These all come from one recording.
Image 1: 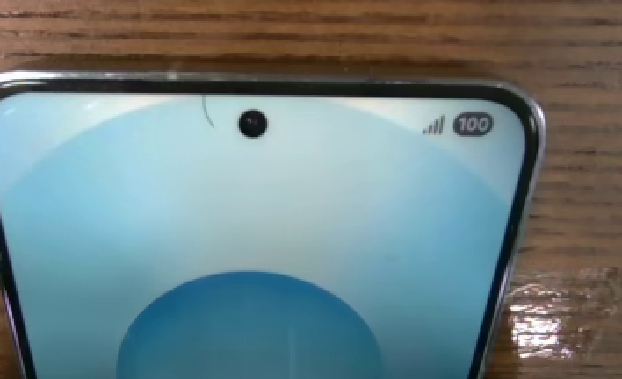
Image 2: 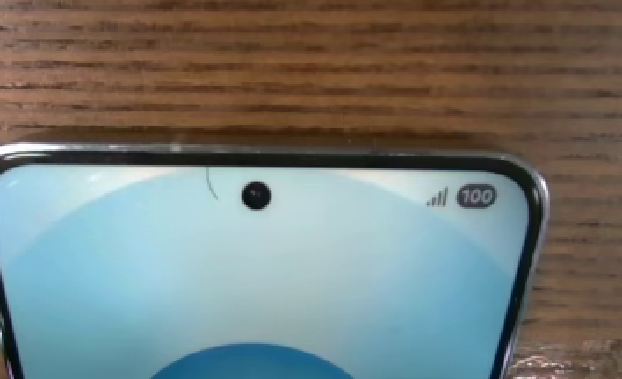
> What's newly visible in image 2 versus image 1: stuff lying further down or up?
Up
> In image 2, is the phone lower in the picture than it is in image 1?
Yes
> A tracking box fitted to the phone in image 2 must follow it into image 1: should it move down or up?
Up
